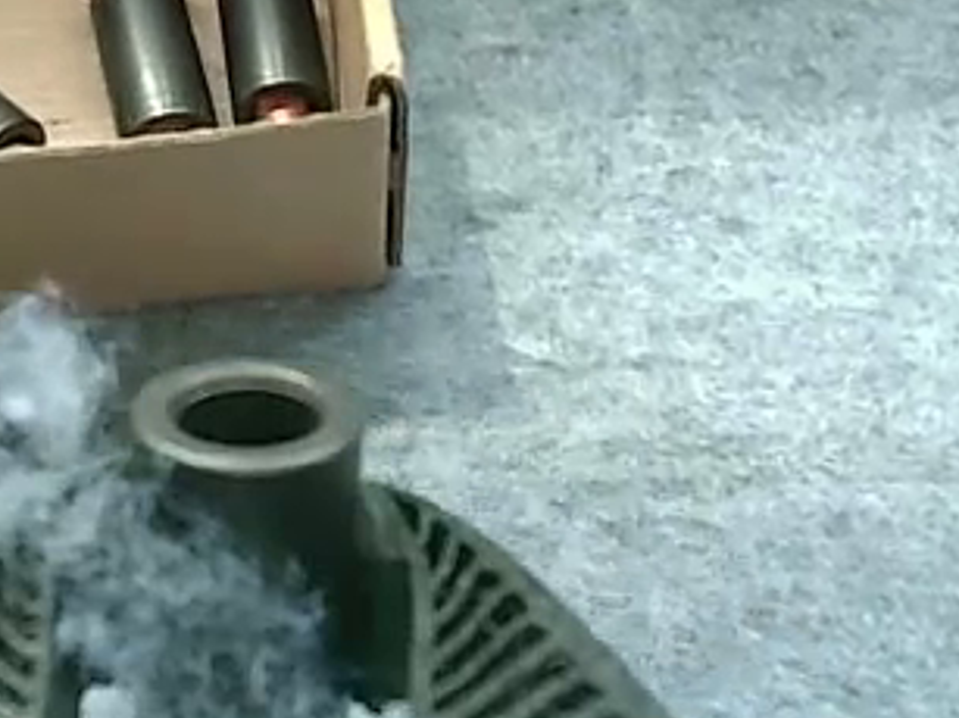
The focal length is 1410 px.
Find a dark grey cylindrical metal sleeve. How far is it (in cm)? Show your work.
Pixel: (273, 45)
Opposite edges: (221, 34), (317, 20)
Span in the image = sqrt((317 - 221)^2 + (34 - 20)^2) = 97 px
True span ≈ 1.7 cm
Depth = focal length * true span / span in the image = 1410 * 1.7 / 97 = 24.7 cm
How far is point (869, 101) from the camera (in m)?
0.260
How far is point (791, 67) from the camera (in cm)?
26.5
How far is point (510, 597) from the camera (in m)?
0.108
